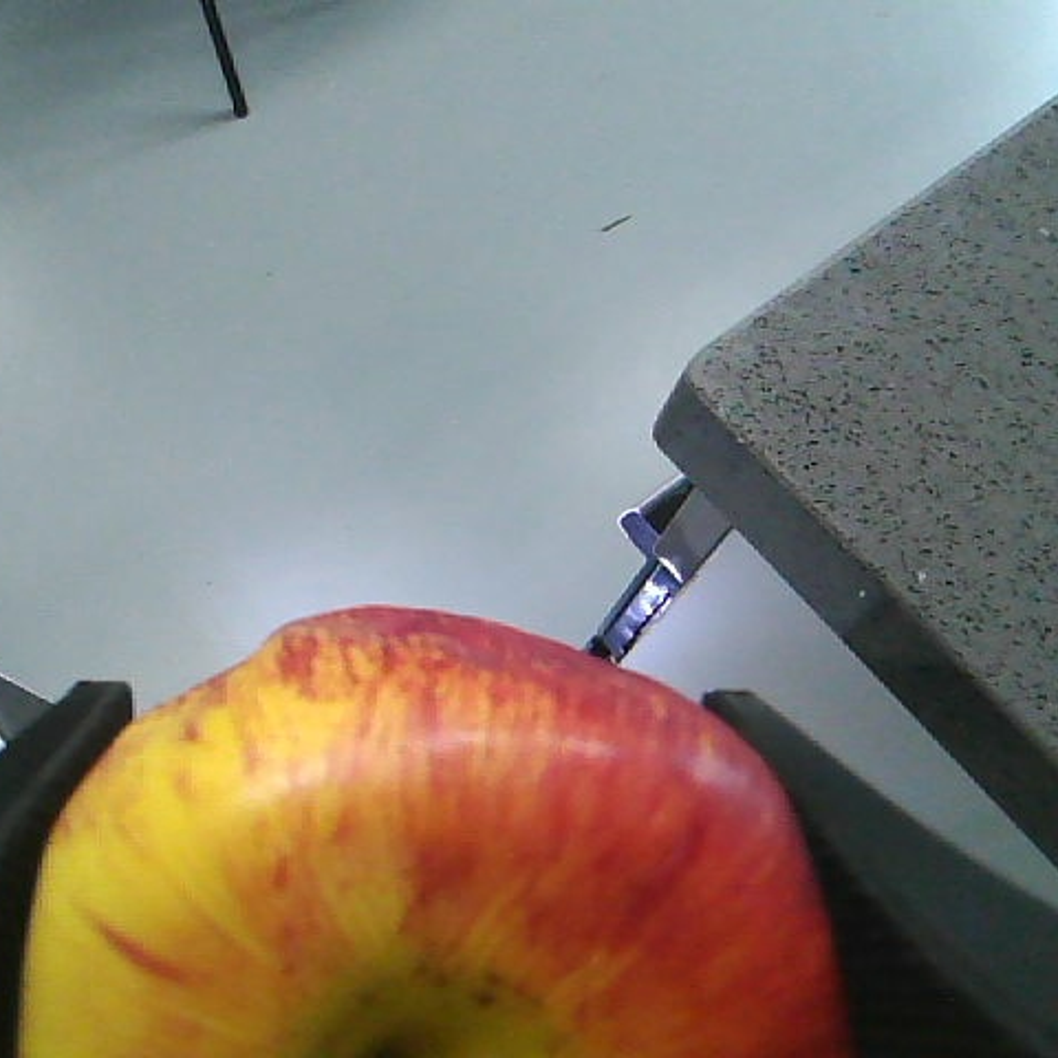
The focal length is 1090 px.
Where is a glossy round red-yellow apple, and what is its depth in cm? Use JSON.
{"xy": [417, 836], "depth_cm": 7.9}
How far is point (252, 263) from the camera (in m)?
1.374
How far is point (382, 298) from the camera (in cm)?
136.6
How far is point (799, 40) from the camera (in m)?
1.606
